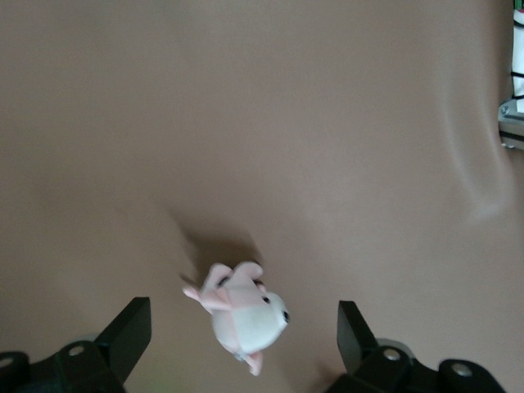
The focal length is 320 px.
Check the distance from my fingertips to the small pale plush. Tell me briefly.
Answer:
The small pale plush is 30.9 cm away.
